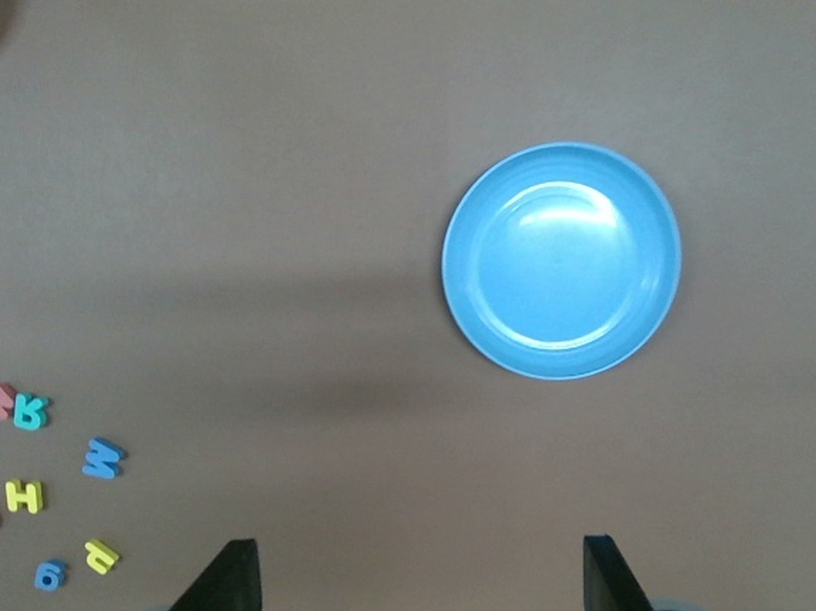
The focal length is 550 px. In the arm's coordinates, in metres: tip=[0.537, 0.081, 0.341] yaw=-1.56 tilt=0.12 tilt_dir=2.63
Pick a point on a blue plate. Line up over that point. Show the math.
Blue plate: at (561, 248)
Where the gripper would land: (464, 333)
Error right in the picture: about 0.084 m
Error up in the picture: about 0.071 m
Picture right, in the arm's axes = (cos(yaw), sin(yaw)) = (cos(-1.56), sin(-1.56)) = (0.011, -1.000)
Picture up, in the arm's axes = (-sin(yaw), cos(yaw)) = (1.000, 0.011)
Move = error right * picture right + error up * picture up = 0.084 * (0.011, -1.000) + 0.071 * (1.000, 0.011) = (0.072, -0.083) m
Target = tip + move = (0.537, 0.081) + (0.072, -0.083) = (0.609, -0.002) m
Length of the move = sqrt(0.072^2 + (-0.083)^2) = 0.110 m
Lined up before moving (within 0.02 m)? 0.110 >= 0.02, so no
